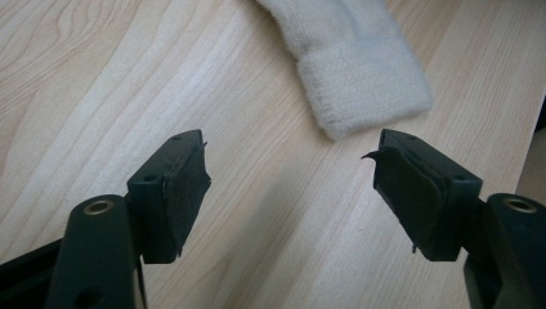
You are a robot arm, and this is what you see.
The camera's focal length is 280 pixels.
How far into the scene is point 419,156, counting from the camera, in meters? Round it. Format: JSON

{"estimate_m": 0.08}

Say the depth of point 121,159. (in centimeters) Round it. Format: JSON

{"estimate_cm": 14}

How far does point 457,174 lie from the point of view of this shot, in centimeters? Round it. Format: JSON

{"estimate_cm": 7}

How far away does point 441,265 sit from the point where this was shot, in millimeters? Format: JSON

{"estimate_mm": 152}

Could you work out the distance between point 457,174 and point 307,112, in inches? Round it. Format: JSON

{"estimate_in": 4}

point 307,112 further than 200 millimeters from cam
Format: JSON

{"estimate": false}

